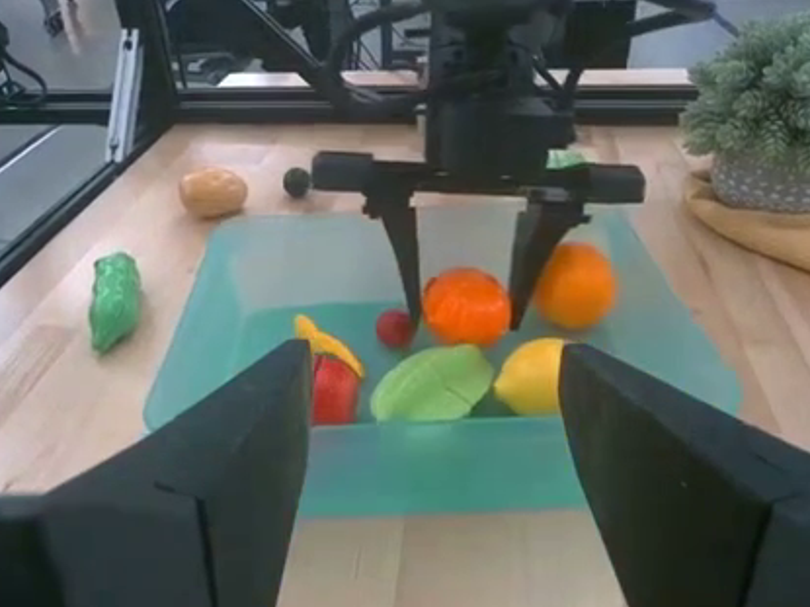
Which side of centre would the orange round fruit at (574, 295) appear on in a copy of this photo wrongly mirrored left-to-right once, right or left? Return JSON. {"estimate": "left"}
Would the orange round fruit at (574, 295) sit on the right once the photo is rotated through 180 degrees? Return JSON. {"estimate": "no"}
